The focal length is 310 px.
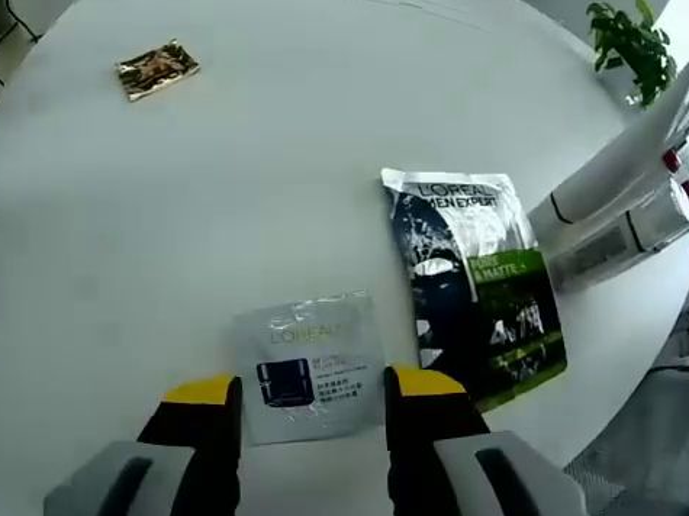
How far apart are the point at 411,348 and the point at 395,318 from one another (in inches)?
0.73

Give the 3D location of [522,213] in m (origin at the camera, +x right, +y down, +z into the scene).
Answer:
(0.139, -0.031, 0.207)

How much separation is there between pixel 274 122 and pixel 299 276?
107 millimetres

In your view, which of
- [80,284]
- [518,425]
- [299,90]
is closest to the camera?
[80,284]

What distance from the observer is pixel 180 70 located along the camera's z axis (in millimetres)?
187

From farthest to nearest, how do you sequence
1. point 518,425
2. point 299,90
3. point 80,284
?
1. point 299,90
2. point 518,425
3. point 80,284

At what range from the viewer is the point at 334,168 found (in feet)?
0.604

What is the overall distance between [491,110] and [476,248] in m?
0.171

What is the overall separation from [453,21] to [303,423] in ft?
1.725

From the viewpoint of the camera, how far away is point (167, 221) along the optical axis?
0.148 metres

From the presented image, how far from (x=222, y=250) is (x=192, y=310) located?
36 mm

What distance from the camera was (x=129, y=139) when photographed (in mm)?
158

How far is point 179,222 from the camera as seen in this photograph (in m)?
0.149

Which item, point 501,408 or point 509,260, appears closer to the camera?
point 501,408

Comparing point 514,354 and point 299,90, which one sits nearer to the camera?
point 514,354

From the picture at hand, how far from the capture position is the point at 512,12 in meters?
0.537

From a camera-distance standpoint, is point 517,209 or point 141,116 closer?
point 141,116

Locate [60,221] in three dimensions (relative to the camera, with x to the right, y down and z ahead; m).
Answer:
(-0.175, -0.018, 0.128)

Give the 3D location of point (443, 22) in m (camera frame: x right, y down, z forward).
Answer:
(0.155, -0.333, 0.332)

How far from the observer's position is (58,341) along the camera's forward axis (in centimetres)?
10.8

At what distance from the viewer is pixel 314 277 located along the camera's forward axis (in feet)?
0.515

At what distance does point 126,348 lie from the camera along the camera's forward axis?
0.120m

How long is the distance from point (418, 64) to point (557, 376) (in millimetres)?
302
